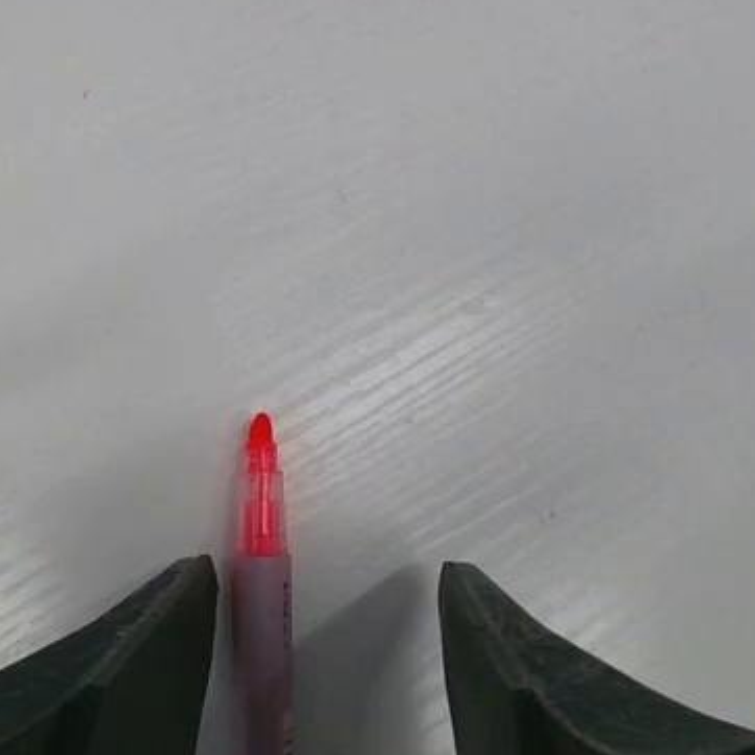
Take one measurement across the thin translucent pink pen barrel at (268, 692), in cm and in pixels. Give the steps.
Real span ≈ 1.0 cm
Endpoints: (235, 692), (291, 692)
Apparent span = 291 − 235 = 56 px
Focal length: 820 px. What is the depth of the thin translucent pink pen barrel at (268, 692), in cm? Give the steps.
Depth = focal length × real span ÷ apparent span = 820 × 1.0 ÷ 56 = 14.6 cm
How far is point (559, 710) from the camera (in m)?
0.078
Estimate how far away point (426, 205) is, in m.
0.157
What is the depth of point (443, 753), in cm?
15.7
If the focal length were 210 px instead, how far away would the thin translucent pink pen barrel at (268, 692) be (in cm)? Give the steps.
Depth = focal length × real span ÷ apparent span = 210 × 1.0 ÷ 56 = 3.8 cm
